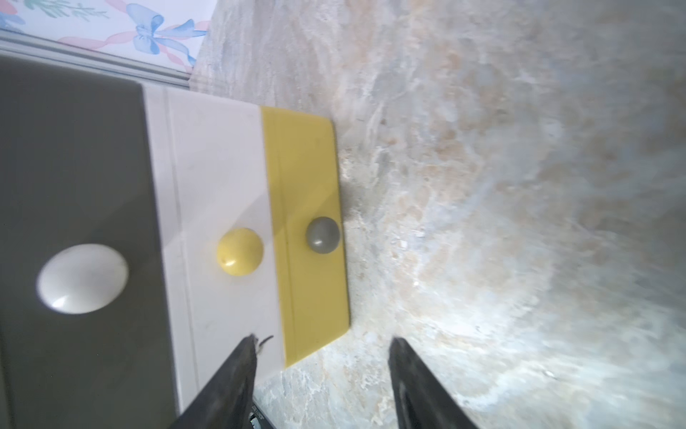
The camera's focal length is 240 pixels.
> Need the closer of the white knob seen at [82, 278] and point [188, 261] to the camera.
Comparing how far the white knob seen at [82, 278] and point [188, 261] are from the camera, the nearer is the white knob seen at [82, 278].
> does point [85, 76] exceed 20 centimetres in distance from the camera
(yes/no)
no
